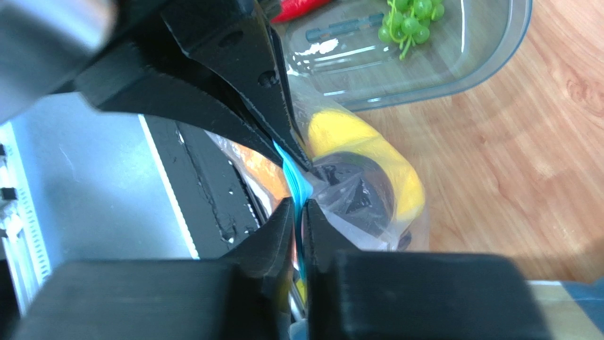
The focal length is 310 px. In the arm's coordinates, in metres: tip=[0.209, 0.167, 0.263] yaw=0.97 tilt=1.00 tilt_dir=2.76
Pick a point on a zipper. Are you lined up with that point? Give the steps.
Zipper: at (292, 174)
Where the gripper would land if lowered straight down: (362, 198)
Offset right in the picture ~ -0.004 m
Offset up in the picture ~ 0.016 m
Picture right, in the arm's axes = (cos(yaw), sin(yaw)) = (cos(0.97), sin(0.97)) = (0.565, 0.825)
Picture up, in the arm's axes = (-sin(yaw), cos(yaw)) = (-0.825, 0.565)
Move = offset right * picture right + offset up * picture up = -0.004 * (0.565, 0.825) + 0.016 * (-0.825, 0.565) = (-0.015, 0.006) m
New position = tip + move = (0.209, 0.167) + (-0.015, 0.006) = (0.194, 0.173) m
Distance to move = sqrt((-0.015)**2 + 0.006**2) = 0.016 m
Lined up (within 0.02 m)? 0.016 < 0.02, so yes
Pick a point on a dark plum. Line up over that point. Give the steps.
Dark plum: at (357, 201)
Where the gripper would land if lowered straight down: (362, 198)
Offset right in the picture ~ 0.023 m
Offset up in the picture ~ 0.000 m
Picture right, in the arm's axes = (cos(yaw), sin(yaw)) = (cos(0.97), sin(0.97)) = (0.565, 0.825)
Picture up, in the arm's axes = (-sin(yaw), cos(yaw)) = (-0.825, 0.565)
Move = offset right * picture right + offset up * picture up = 0.023 * (0.565, 0.825) + 0.000 * (-0.825, 0.565) = (0.013, 0.019) m
New position = tip + move = (0.209, 0.167) + (0.013, 0.019) = (0.222, 0.186) m
Distance to move = sqrt(0.013**2 + 0.019**2) = 0.023 m
Lined up before the move (within 0.02 m)? 0.023 >= 0.02, so no
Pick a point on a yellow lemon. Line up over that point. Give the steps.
Yellow lemon: at (355, 134)
Where the gripper would land if lowered straight down: (362, 198)
Offset right in the picture ~ 0.019 m (measured in the arm's xy plane; from this camera angle, the point appears left of the landing spot)
Offset up in the picture ~ 0.047 m
Picture right, in the arm's axes = (cos(yaw), sin(yaw)) = (cos(0.97), sin(0.97)) = (0.565, 0.825)
Picture up, in the arm's axes = (-sin(yaw), cos(yaw)) = (-0.825, 0.565)
Move = offset right * picture right + offset up * picture up = 0.019 * (0.565, 0.825) + 0.047 * (-0.825, 0.565) = (-0.028, 0.042) m
New position = tip + move = (0.209, 0.167) + (-0.028, 0.042) = (0.181, 0.209) m
Distance to move = sqrt((-0.028)**2 + 0.042**2) = 0.050 m
Lined up before the move (within 0.02 m)? 0.050 >= 0.02, so no
